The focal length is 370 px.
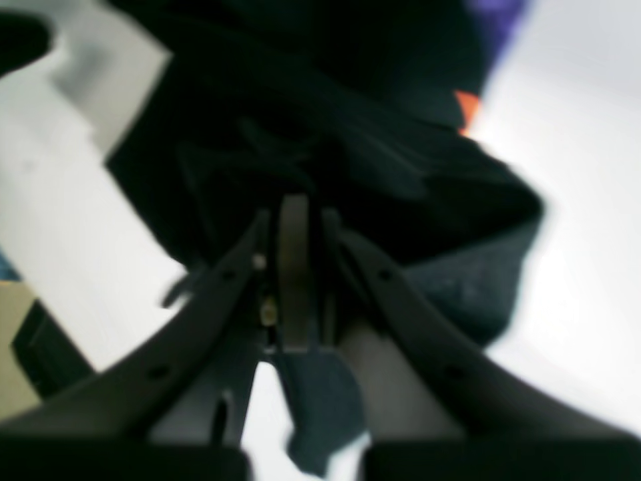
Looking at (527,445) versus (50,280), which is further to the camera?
(50,280)

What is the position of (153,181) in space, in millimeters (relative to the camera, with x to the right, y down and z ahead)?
(-135, -48, 291)

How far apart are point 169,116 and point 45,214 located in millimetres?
176

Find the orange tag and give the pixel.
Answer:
(467, 110)

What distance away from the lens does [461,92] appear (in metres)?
0.217

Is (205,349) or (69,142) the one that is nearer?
(205,349)

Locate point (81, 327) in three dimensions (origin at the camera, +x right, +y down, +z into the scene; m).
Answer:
(-0.215, 0.078, 0.320)

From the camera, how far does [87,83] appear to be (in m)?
0.330

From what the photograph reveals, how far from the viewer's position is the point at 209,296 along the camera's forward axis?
0.077 meters

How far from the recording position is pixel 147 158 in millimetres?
291

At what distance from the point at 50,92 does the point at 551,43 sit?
42.1 centimetres

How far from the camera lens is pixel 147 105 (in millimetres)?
291

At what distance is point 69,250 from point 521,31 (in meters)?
0.395

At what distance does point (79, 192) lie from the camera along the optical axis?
12.94 inches

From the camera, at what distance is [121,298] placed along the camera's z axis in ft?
1.002

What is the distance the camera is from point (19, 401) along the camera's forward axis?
161.3cm

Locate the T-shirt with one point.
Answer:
(347, 134)

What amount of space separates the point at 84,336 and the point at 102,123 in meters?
0.192
